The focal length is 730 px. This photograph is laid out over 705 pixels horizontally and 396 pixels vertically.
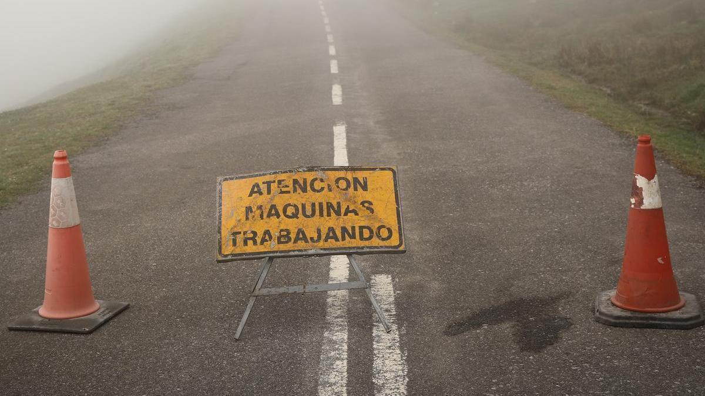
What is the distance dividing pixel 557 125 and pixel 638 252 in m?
6.09

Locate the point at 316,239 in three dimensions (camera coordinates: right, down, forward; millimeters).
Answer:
(-252, 287, 5078)

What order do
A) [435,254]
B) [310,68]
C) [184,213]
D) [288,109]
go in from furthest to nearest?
[310,68]
[288,109]
[184,213]
[435,254]

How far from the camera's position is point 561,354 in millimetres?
4270

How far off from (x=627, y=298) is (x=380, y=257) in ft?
6.76

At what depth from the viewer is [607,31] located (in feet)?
66.0

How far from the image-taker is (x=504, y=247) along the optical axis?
6.14 meters

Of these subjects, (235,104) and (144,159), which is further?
(235,104)

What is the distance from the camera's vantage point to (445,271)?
568 centimetres

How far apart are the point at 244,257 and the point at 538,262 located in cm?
233

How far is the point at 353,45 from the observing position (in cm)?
2116

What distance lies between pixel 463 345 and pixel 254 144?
641 cm

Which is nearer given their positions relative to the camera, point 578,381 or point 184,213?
point 578,381

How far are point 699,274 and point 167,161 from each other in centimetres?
674

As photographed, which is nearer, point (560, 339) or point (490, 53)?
point (560, 339)

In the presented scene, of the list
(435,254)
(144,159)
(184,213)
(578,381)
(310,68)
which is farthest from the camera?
(310,68)

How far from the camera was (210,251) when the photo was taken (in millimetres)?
6410

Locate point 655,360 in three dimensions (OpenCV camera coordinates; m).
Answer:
(1.73, 0.93, 4.14)

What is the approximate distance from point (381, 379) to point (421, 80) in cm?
1158

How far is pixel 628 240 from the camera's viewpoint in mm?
4895

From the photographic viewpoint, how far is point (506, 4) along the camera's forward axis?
105ft

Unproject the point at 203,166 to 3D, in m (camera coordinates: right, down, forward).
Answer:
(-1.91, -0.41, 9.31)

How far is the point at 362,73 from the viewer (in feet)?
52.4
